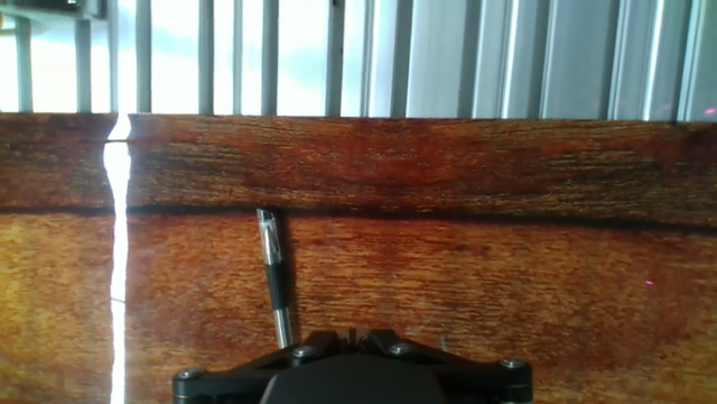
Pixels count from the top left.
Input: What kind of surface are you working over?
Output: I'm working over a shiny, reddish-brown wooden surface.
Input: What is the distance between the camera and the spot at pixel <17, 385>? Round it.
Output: Approximately 14 inches
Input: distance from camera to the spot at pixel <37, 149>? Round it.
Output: Approximately 13 inches
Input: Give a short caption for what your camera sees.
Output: Pen on a wooden table
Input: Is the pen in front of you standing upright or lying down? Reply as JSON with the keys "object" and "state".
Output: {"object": "pen", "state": "lying down"}
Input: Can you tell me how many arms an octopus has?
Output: An octopus has eight arms.
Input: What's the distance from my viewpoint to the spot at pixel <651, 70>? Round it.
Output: Approximately 11 inches
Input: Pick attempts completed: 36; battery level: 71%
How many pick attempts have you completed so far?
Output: 36 pick attempts
